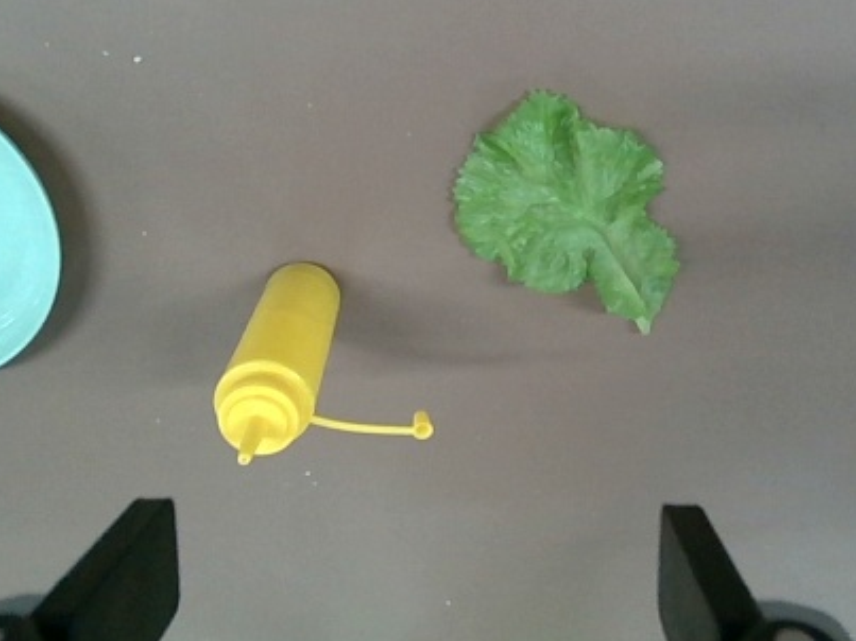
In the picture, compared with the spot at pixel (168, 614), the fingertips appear higher.
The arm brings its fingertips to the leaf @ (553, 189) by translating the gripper 57 millimetres right, 42 millimetres up and 336 millimetres forward.
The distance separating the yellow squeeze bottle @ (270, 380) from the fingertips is 236 millimetres.
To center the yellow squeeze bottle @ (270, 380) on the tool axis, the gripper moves 85 millimetres left and 38 millimetres down.
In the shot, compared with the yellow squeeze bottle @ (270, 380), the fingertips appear lower.
